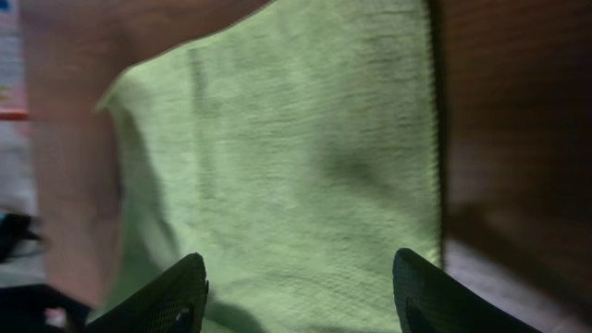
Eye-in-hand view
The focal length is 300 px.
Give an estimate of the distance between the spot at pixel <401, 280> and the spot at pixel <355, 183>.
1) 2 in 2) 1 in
1) 2 in
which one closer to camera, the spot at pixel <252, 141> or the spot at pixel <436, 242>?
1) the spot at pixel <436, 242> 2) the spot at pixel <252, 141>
1) the spot at pixel <436, 242>
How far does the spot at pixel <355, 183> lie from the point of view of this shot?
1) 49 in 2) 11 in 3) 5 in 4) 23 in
3) 5 in
